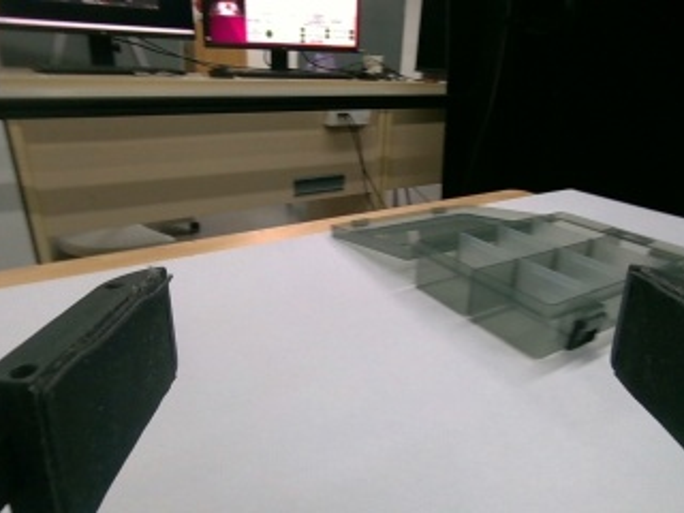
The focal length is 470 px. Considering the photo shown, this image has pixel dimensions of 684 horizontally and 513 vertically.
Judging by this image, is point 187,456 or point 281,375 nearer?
point 187,456

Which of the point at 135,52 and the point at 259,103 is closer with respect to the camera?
the point at 259,103

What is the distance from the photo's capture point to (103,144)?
4.040 ft

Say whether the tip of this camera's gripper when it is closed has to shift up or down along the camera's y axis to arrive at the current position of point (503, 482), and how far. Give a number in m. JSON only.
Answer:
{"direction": "down", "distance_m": 0.094}

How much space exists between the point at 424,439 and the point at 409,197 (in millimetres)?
1782

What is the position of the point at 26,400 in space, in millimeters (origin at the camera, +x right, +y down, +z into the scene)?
(-37, 17, 53)

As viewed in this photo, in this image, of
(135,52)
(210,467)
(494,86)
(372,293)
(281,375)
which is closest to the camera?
(210,467)

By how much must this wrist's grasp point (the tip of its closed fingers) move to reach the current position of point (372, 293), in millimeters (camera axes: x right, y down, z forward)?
(15, 23, 266)

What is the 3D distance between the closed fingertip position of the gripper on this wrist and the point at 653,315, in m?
0.056

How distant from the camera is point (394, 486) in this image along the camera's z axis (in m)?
0.204

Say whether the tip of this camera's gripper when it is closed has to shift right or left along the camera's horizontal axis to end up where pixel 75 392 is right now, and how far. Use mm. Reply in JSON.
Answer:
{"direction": "left", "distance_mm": 44}

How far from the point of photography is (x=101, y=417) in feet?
0.214

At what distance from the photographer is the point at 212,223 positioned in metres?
2.166

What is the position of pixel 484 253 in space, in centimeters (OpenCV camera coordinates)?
(11.6, -0.3, 37.8)

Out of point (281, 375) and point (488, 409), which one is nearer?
point (488, 409)

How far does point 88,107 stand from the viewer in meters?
0.953

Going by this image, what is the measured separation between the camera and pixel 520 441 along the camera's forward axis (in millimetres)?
231

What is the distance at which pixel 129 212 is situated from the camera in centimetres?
133.4

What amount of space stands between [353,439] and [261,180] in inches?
53.55

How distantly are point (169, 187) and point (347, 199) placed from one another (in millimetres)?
695

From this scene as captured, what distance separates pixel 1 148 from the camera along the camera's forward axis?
1109 mm

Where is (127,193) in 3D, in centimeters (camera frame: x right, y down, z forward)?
(-60.9, -17.9, 131.1)

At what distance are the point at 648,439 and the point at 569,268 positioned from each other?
15.8 cm

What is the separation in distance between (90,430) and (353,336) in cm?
26.1

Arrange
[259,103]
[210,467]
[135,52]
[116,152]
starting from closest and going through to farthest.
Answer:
[210,467]
[259,103]
[116,152]
[135,52]

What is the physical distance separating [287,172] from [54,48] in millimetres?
991

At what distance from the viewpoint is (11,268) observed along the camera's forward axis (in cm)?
120.4
